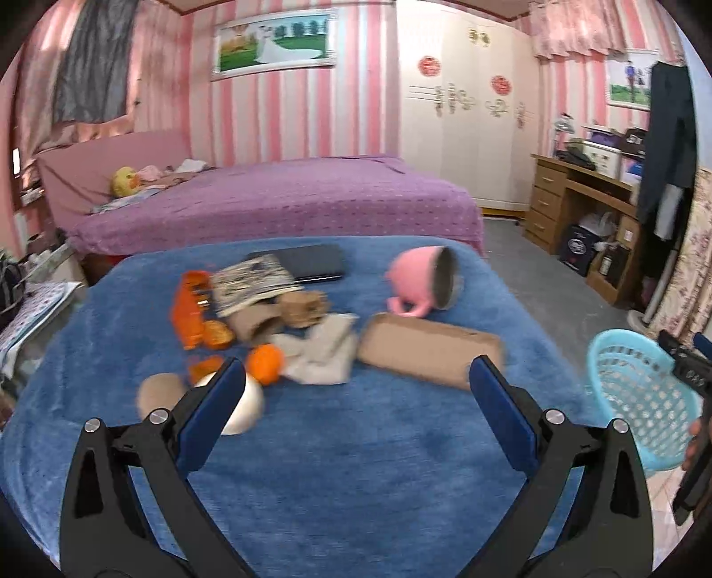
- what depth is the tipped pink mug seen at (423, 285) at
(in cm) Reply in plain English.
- About 30.4 cm.
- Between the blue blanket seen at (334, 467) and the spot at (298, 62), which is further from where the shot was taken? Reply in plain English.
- The spot at (298, 62) is farther.
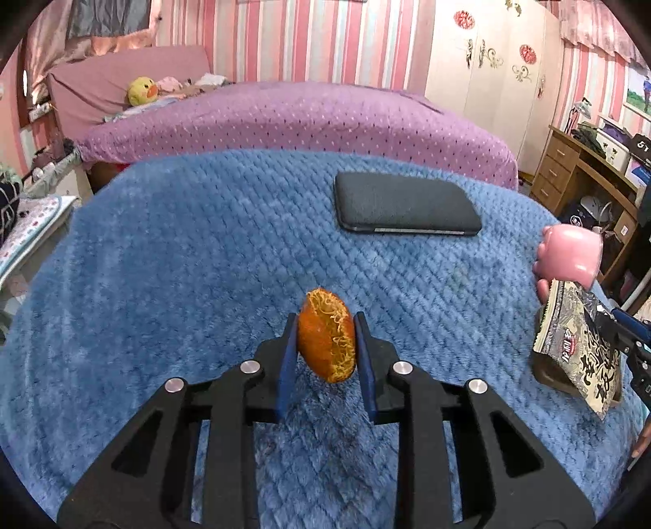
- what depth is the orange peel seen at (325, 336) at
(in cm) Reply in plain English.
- About 10.3 cm.
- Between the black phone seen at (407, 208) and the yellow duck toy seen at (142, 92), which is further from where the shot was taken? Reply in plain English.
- The yellow duck toy is farther.
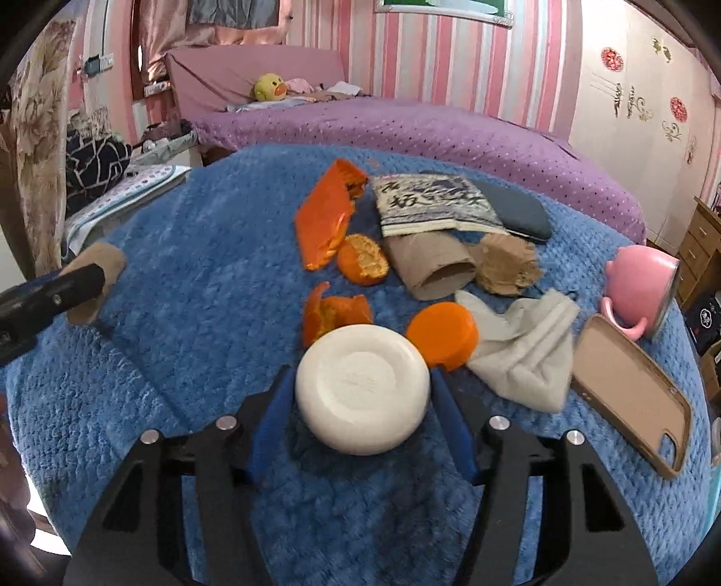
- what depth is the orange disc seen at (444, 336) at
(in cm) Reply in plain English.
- About 13.6 cm.
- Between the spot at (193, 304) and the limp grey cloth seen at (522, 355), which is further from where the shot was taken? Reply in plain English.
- The spot at (193, 304) is farther.
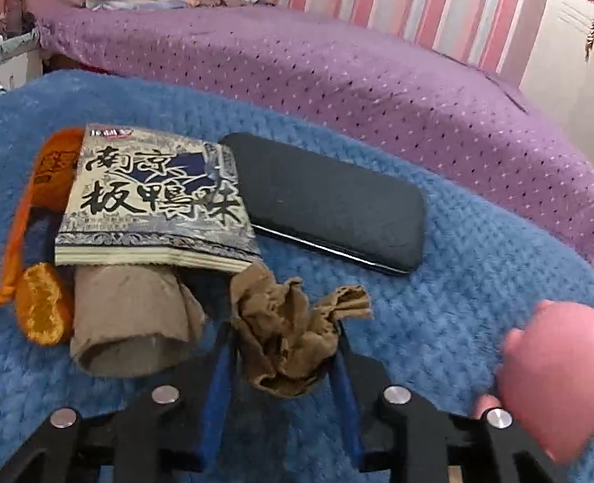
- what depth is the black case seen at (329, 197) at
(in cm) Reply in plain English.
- About 21.9 cm.
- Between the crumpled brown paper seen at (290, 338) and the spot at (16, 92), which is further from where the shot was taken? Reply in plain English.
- The spot at (16, 92) is farther.
